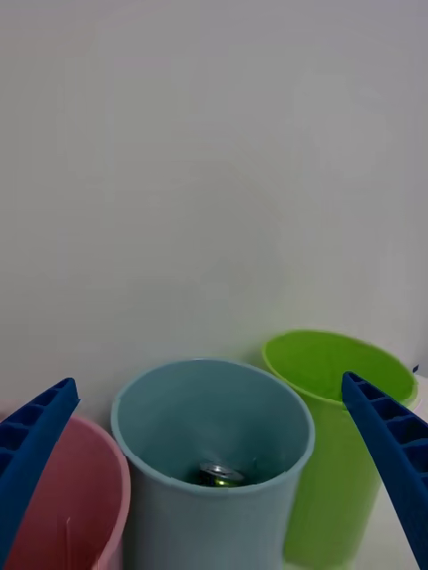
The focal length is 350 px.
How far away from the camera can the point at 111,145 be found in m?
0.27

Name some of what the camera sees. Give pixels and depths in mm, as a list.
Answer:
- light blue bin (214, 463): 379 mm
- pink bin (63, 499): 277 mm
- lime green bin (342, 427): 323 mm

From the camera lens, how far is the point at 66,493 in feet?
0.90

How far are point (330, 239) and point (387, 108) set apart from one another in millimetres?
184

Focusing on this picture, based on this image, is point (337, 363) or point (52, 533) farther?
point (337, 363)

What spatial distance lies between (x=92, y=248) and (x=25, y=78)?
0.12m

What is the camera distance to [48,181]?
0.821ft

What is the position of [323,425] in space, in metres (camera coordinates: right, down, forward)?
(0.103, 0.129, 0.325)

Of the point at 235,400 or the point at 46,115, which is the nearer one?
the point at 46,115

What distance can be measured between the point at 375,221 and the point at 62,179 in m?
0.44

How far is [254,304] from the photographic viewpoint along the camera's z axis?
41.8 cm

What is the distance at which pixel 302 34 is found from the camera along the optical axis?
34.4 centimetres

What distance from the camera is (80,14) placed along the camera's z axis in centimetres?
23.6

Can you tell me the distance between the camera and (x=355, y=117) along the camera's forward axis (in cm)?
42.2

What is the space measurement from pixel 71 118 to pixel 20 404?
0.23 m

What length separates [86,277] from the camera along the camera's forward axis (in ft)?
0.94

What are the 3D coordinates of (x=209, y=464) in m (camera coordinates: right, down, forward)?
(-0.004, 0.193, 0.379)

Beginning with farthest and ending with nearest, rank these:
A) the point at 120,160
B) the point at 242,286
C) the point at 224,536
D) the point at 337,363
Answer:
the point at 337,363
the point at 242,286
the point at 120,160
the point at 224,536
